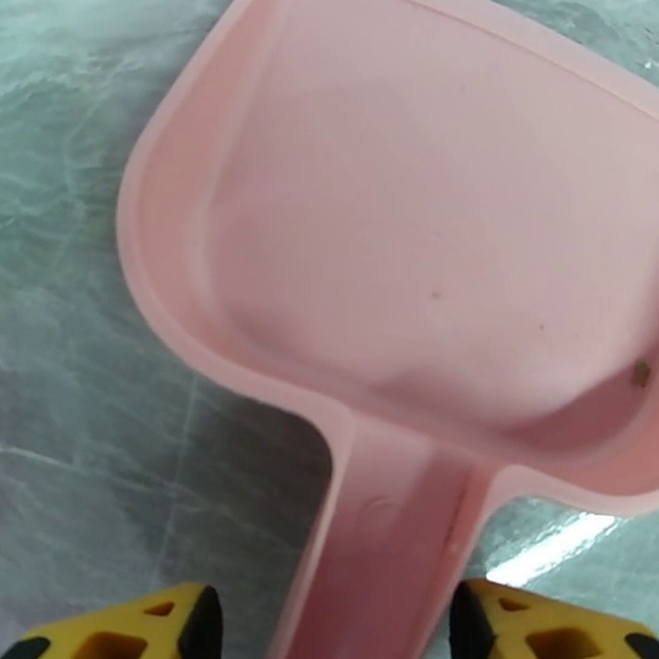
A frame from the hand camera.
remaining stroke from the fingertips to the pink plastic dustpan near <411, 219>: 5.8 centimetres
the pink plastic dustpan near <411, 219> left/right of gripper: right
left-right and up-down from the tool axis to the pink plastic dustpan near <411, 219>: right: 1.4 centimetres, up: 5.8 centimetres
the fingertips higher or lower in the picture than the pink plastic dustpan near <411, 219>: lower
